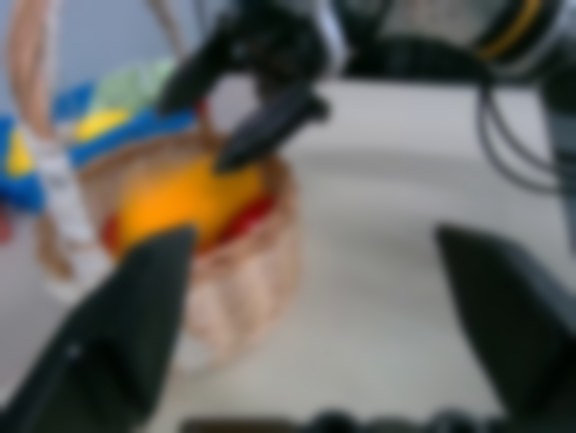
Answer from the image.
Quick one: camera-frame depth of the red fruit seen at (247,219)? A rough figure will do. Roughly 30 centimetres.
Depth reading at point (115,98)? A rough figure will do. The depth is 60 centimetres.
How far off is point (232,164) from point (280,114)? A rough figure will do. About 4 centimetres apart.
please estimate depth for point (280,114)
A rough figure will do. That's 19 centimetres.
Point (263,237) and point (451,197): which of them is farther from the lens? Point (451,197) is deeper.
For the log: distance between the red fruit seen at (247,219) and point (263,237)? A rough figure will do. Somewhere around 7 centimetres.
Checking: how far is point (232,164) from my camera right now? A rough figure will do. Approximately 20 centimetres.
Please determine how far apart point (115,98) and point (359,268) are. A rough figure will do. approx 51 centimetres
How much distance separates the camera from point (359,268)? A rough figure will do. Approximately 32 centimetres.
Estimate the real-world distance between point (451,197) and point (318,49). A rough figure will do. It's about 25 centimetres.
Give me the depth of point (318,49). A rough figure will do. 21 centimetres, roughly.
